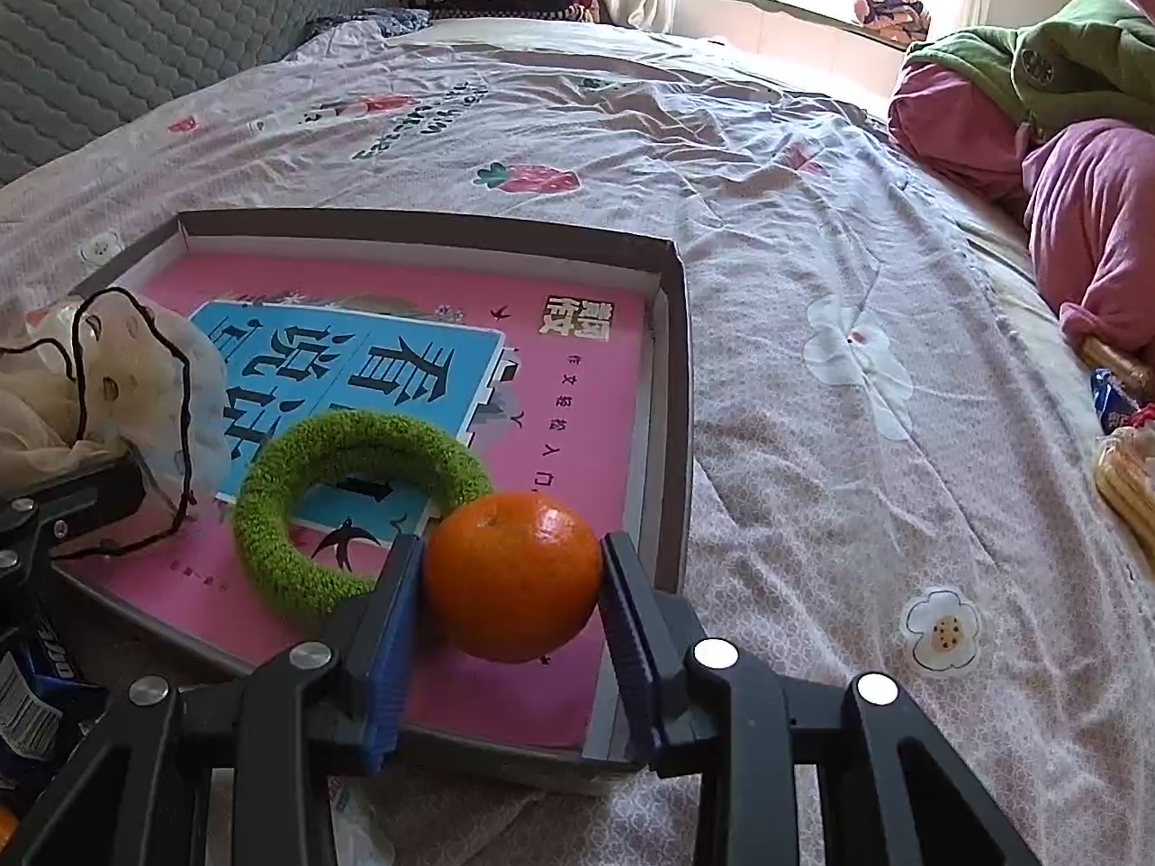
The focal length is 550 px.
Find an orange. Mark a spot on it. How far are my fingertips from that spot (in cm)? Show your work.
Where the fingertips would meet: pixel (519, 560), depth ≈ 12.9 cm
Orange: pixel (512, 563), depth ≈ 10.1 cm
Forward = object depth − fingertip depth = 10.1 − 12.9 = -2.8 cm
Right of the fingertips ≈ -0.2 cm
Down from the fingertips ≈ -0.7 cm
Straight-line distance = √(forward² + right² + down²) = √((-2.8)² + (-0.2)² + (-0.7)²) = 2.9 cm
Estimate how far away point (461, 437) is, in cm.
19.1
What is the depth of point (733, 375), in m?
0.22
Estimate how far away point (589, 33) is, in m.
1.13
